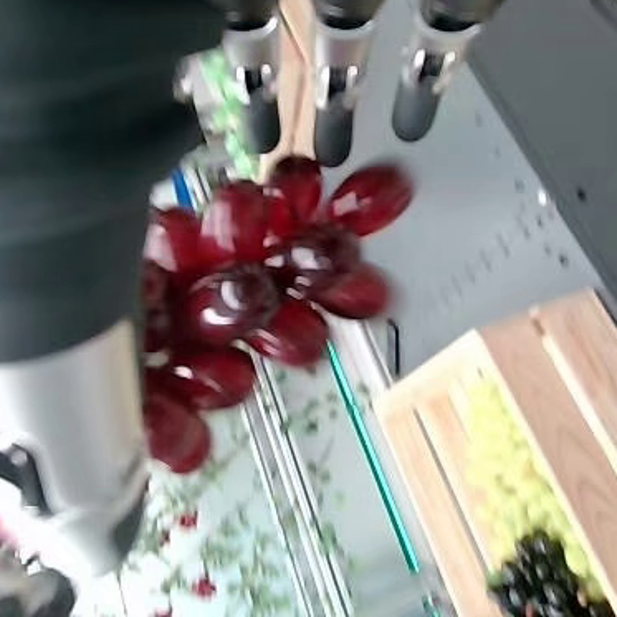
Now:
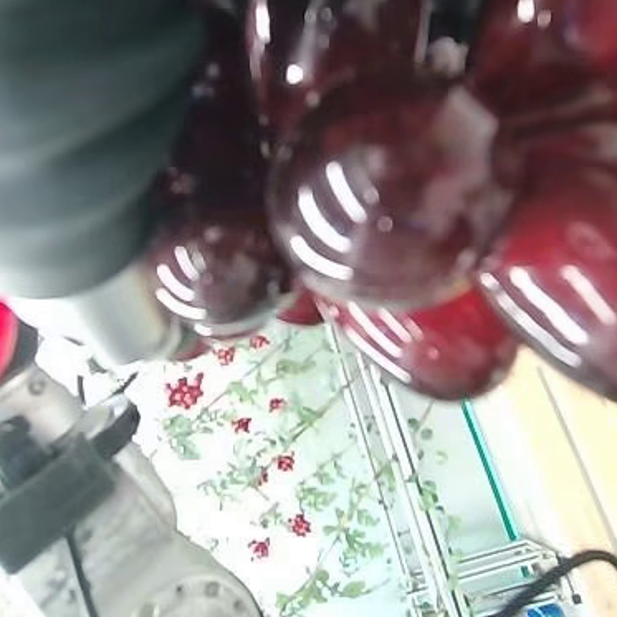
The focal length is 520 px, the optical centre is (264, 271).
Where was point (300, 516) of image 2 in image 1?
[204, 578]
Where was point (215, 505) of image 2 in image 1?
[112, 578]
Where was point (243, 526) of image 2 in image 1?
[144, 596]
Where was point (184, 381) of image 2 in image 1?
hidden
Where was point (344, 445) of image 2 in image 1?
[249, 495]
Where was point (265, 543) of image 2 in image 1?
[167, 611]
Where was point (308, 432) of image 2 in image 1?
[211, 486]
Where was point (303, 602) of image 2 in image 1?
out of view
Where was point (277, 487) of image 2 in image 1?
[179, 548]
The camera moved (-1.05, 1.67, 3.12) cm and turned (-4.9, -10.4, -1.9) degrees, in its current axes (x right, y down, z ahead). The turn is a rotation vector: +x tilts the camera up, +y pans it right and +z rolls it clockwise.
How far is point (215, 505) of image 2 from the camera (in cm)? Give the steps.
In image 1: (112, 578)
Lens distortion: small
With the camera's turn undone = (112, 578) rotated by (4.9, 10.4, 1.9) degrees = (206, 508)
Disparity in x = 206 − 215 = -9 px, too small to triangulate
Depth ≈ 85.4 cm
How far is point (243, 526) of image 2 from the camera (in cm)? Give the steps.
In image 1: (144, 596)
Lens distortion: small
With the camera's turn undone = (144, 596) rotated by (4.9, 10.4, 1.9) degrees = (235, 528)
Disparity in x = 235 − 243 = -8 px, too small to triangulate
Depth ≈ 84.5 cm
